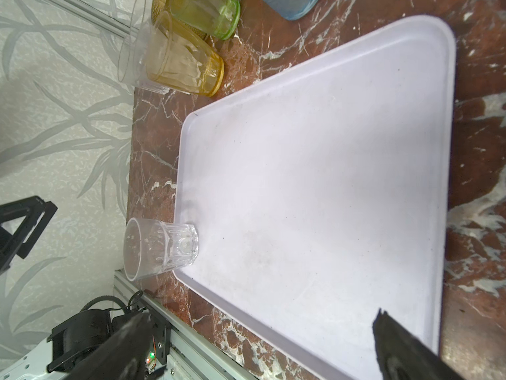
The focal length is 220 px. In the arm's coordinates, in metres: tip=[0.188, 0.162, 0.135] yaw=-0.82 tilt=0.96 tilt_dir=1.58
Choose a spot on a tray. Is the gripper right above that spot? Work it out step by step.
Tray: pixel (313, 166)
Where the gripper would land: (368, 277)
Offset right in the image: about -0.046 m
Offset up in the image: about 0.094 m
Image right, in the arm's axes = (cos(yaw), sin(yaw)) = (cos(-0.82), sin(-0.82)) = (0.682, -0.731)
Image up, in the arm's axes = (-sin(yaw), cos(yaw)) = (0.731, 0.682)
Move = offset right * image right + offset up * image up = -0.046 * (0.682, -0.731) + 0.094 * (0.731, 0.682) = (0.037, 0.098) m
Target = tip + move = (0.188, 0.162) + (0.037, 0.098) = (0.225, 0.260) m
Length of the move = sqrt(0.037^2 + 0.098^2) = 0.105 m
Lined up (within 0.02 m)? 0.105 >= 0.02, so no
